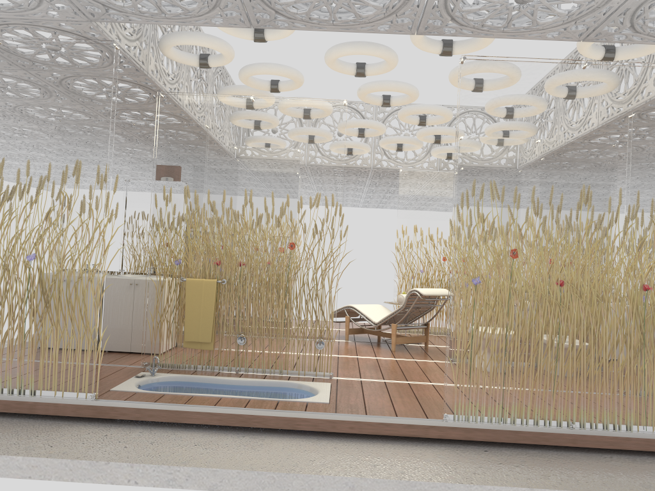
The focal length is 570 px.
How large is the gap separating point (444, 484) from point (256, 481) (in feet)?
3.59

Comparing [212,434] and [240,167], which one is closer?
[212,434]

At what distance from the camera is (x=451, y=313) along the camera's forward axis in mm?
3999

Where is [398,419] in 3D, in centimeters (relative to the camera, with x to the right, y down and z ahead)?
(50, 123, 401)

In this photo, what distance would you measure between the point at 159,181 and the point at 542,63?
3.45 meters

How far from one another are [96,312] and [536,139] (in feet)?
11.0

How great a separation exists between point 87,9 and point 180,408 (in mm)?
2927

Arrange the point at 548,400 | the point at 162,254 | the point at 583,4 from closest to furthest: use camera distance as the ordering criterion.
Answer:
the point at 583,4, the point at 548,400, the point at 162,254

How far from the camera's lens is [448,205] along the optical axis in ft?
29.5

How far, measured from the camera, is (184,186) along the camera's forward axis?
210 inches

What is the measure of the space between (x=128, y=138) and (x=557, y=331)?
5099 mm

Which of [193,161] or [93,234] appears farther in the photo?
[193,161]

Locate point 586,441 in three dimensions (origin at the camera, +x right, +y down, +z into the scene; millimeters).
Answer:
(1815, 1372, 3968)

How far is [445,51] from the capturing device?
505cm

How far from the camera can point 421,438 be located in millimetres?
4136

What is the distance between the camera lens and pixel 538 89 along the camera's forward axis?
403 centimetres

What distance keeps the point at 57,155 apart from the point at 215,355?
224 centimetres

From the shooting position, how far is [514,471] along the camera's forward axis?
140 inches

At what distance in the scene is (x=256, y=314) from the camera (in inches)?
208

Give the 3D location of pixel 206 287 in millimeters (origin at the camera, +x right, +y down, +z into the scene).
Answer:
(-1115, 386, 5220)

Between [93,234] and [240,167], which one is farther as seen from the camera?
[240,167]

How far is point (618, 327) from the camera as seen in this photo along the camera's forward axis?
13.0 feet

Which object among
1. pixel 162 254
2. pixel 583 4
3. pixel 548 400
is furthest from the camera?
pixel 162 254
